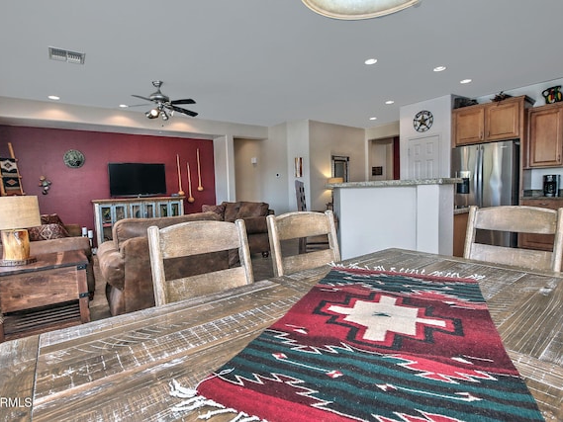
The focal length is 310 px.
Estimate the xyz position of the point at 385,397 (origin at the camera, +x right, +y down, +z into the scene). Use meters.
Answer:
(0.16, 0.30, 0.49)

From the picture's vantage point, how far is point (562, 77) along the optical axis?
4.43 m

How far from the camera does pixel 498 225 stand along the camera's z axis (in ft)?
4.80

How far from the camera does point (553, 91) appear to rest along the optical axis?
4.44 m

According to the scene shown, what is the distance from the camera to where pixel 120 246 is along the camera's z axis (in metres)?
2.32

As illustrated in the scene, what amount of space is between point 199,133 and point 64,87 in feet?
8.71

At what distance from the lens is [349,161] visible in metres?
7.62

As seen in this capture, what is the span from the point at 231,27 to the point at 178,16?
461 mm

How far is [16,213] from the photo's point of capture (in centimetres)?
201

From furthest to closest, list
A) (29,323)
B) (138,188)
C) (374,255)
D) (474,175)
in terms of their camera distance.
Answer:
1. (138,188)
2. (474,175)
3. (29,323)
4. (374,255)

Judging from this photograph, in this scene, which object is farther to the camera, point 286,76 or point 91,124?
point 91,124

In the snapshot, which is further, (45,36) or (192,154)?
(192,154)

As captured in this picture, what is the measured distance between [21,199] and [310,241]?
8.88 ft

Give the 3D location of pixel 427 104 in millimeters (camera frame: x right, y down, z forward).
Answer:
(2555, -1869, 5443)

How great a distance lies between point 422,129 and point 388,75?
5.96ft

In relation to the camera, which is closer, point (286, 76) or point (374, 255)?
point (374, 255)

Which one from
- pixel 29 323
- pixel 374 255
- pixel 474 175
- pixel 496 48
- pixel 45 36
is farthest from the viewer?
pixel 474 175

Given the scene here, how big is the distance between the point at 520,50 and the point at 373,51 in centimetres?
167

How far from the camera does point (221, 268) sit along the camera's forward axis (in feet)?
8.97

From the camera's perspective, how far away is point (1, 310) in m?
2.02

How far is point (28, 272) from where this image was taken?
2.07 m

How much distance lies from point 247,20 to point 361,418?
3.02 meters

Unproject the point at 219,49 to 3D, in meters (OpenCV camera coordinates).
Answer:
(-0.66, -1.71, 3.27)
